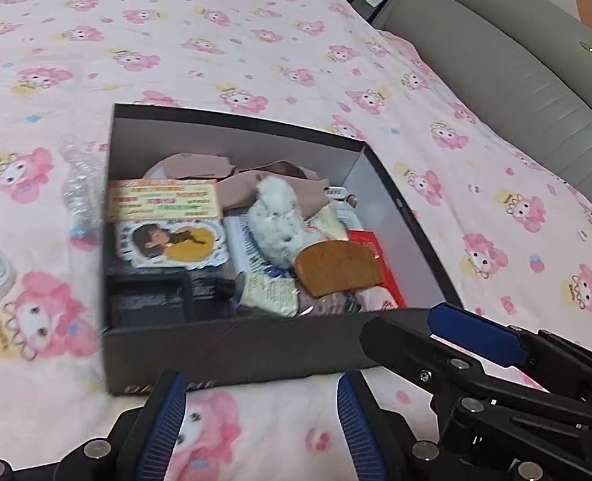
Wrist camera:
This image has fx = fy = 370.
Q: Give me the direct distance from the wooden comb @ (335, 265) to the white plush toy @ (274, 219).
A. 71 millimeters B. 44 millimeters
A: A
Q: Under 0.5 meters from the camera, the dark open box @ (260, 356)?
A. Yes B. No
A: A
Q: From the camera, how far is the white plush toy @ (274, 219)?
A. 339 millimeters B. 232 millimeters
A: A
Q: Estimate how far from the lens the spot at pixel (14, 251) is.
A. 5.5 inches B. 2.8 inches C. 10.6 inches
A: C
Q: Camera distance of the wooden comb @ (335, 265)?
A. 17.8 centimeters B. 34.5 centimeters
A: B
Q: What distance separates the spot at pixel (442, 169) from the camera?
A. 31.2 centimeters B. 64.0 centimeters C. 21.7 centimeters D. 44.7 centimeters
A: B
